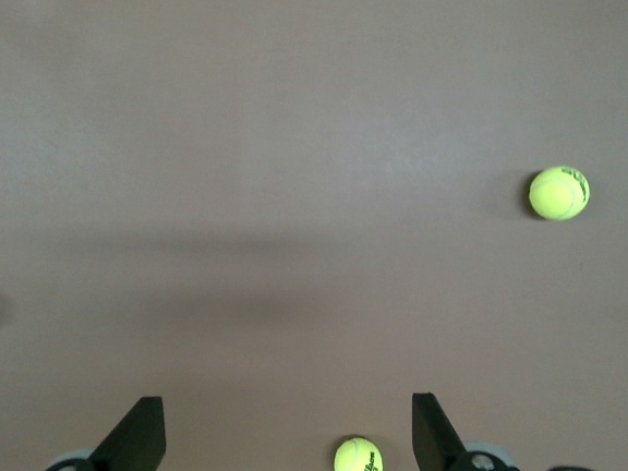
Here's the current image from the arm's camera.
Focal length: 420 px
- Tell me the distance between the camera and the tennis ball at x=357, y=463.
(a) 56 centimeters (b) 31 centimeters
- a
- how far is it the surface at x=503, y=364 to the tennis ball at x=357, y=463
(a) 25 centimeters (b) 17 centimeters (c) 36 centimeters
- a
- Checking: how far is the surface at x=503, y=364 from my camera right now?
(a) 60 centimeters (b) 177 centimeters (c) 34 centimeters (d) 103 centimeters
- a
